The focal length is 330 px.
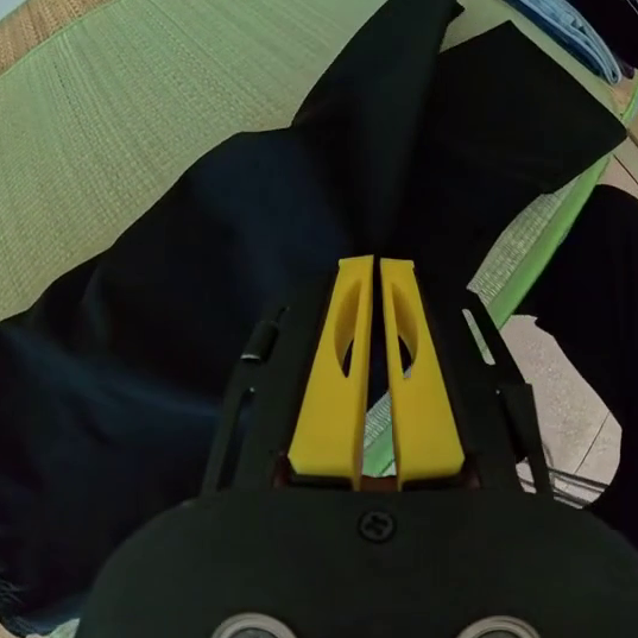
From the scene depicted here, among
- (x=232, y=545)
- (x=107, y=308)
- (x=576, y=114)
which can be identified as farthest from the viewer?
(x=576, y=114)

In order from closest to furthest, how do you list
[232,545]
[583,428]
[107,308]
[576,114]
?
[232,545]
[107,308]
[576,114]
[583,428]

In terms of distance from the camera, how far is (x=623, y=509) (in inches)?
9.50

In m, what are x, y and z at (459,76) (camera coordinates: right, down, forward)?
(0.200, -0.364, 0.387)

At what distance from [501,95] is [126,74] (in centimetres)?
57.2

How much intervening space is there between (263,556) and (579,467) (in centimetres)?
153.0

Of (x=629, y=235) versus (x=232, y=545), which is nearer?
(x=232, y=545)

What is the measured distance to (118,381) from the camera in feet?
0.92

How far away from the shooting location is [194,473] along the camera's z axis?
295 millimetres

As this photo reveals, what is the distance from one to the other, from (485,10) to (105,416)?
936mm

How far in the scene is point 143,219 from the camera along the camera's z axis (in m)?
0.32

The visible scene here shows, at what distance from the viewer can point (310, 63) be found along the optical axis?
39.0cm

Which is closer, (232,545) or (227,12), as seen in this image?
(232,545)

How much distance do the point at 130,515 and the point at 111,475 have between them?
0.141 ft

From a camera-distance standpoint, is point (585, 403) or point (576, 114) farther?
point (585, 403)

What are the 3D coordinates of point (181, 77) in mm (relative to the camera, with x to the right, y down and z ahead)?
(-208, -321, 373)

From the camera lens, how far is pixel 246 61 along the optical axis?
384mm

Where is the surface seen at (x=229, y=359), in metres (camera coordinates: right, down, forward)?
(-0.082, 0.037, 0.303)

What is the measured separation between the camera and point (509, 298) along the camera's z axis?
331 millimetres

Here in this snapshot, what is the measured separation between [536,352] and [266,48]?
48.56 inches

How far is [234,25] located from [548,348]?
133.6 cm

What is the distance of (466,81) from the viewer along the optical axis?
0.39 meters

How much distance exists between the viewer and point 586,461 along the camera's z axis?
1.02 m
